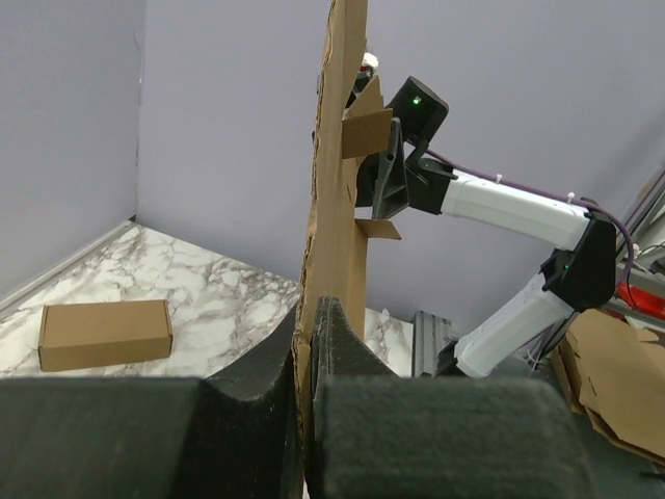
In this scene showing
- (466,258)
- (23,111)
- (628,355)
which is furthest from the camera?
(628,355)

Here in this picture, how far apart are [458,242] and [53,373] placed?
2.577 feet

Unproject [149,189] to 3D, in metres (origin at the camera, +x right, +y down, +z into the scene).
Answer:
(-0.456, -0.159, 0.986)

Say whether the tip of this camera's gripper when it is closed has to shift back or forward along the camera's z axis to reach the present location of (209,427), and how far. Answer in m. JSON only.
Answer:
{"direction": "back", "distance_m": 0.114}

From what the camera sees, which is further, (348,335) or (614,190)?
(614,190)

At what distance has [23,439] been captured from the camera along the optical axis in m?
0.030

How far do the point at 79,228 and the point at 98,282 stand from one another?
131 millimetres

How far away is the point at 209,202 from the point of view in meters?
0.969

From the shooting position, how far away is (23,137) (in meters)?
0.627

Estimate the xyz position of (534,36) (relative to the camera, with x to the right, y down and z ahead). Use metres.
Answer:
(0.335, -0.369, 0.682)

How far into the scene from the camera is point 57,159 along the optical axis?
707 mm

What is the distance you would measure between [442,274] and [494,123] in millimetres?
353

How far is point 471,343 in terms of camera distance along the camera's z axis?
0.648 m

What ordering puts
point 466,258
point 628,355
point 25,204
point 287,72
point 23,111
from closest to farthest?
1. point 23,111
2. point 25,204
3. point 287,72
4. point 466,258
5. point 628,355

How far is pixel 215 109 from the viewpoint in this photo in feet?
2.820

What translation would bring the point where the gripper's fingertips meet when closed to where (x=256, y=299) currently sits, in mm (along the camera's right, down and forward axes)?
(-166, 78, 732)

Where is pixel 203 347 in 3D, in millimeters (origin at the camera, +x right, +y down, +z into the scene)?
(-239, 166, 730)

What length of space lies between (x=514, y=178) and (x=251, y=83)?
0.559 metres

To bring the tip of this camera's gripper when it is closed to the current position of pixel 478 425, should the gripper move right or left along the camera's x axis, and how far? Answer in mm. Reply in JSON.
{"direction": "right", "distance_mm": 18}

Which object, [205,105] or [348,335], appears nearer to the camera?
[348,335]

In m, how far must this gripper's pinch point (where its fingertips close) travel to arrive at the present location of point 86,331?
0.614

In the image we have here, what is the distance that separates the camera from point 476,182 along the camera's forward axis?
0.525 metres

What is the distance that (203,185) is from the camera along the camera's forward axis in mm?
952

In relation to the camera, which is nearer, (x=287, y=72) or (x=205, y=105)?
(x=287, y=72)

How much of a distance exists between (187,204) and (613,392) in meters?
1.077

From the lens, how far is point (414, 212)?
88.8cm

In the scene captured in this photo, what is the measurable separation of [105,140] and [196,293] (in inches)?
14.11
